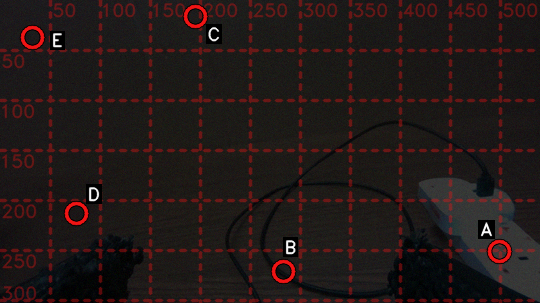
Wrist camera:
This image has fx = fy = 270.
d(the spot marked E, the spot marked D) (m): 0.41
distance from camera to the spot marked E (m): 0.59
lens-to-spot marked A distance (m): 0.25
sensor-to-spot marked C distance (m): 0.55
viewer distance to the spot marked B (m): 0.30
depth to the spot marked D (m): 0.50
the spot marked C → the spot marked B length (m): 0.50
